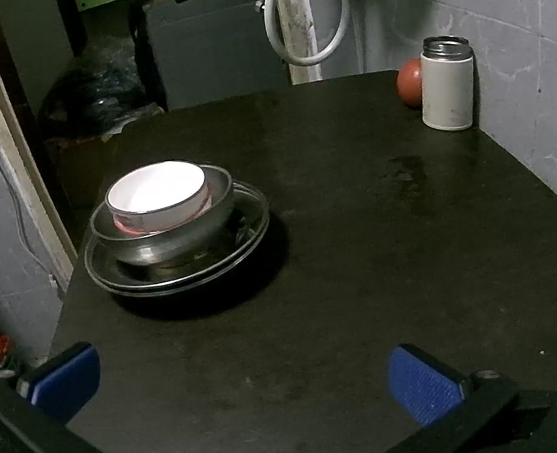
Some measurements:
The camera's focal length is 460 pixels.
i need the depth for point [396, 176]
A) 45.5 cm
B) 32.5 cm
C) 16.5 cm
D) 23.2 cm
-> A
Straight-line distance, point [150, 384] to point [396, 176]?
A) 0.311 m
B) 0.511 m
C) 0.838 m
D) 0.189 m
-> A
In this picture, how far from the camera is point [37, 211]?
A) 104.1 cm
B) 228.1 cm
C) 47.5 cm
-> A
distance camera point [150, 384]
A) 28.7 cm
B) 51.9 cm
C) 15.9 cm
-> A
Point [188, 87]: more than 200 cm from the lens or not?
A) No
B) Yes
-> A
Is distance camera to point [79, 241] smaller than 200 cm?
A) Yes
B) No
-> A
